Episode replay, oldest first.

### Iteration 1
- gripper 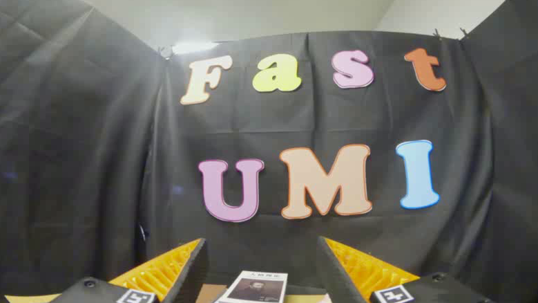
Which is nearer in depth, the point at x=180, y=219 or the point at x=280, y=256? the point at x=280, y=256
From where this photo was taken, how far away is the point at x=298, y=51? 103.2 cm
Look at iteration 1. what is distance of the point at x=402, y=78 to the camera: 83.2 cm

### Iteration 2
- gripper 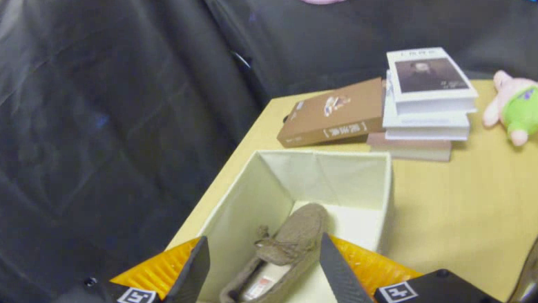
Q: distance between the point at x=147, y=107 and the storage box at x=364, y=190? 66.0 cm
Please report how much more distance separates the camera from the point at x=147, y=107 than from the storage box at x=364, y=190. 34.8 cm

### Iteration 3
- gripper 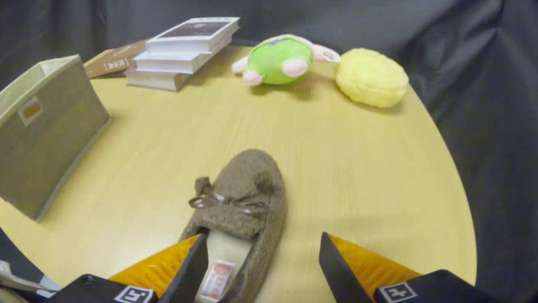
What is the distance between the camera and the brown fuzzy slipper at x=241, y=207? 19.8 cm
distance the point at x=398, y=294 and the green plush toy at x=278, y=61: 43.5 cm
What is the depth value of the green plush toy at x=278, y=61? 40.5 cm

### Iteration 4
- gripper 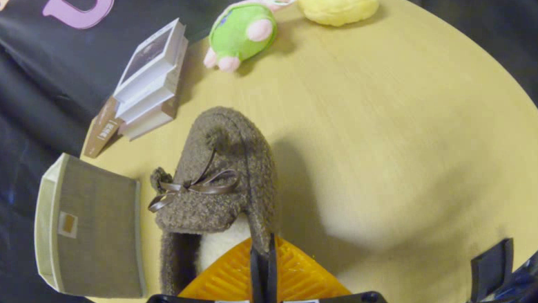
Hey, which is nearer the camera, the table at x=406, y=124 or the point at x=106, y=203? the table at x=406, y=124
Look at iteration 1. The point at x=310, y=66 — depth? 98.5 cm
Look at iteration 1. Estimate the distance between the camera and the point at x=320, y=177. 86.3 cm
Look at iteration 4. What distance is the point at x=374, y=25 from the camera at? 32.7 cm
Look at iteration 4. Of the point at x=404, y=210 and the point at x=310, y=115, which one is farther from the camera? the point at x=310, y=115
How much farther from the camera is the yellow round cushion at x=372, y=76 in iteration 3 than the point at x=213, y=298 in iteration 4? 30.6 cm
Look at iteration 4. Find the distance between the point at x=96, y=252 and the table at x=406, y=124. 48.0 cm
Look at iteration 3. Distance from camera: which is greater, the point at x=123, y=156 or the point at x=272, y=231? the point at x=123, y=156
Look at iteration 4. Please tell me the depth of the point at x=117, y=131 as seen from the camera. 52.7 cm
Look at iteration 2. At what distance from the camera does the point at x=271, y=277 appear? 28.6 cm
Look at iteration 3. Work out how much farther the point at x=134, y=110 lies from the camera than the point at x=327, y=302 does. 21.3 cm
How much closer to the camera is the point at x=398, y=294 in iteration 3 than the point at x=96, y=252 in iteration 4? 17.4 cm
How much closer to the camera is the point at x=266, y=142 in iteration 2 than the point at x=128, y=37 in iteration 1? 33.9 cm
